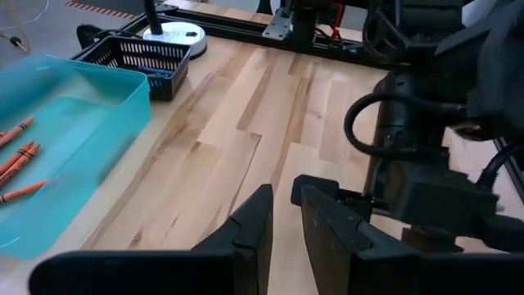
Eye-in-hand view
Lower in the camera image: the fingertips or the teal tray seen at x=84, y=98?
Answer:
the fingertips
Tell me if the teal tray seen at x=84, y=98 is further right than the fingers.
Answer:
no
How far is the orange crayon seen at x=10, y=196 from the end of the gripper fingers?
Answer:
34.7 centimeters
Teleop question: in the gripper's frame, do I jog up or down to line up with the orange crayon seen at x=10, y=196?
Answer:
down
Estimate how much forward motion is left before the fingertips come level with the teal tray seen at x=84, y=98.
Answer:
32.6 centimeters
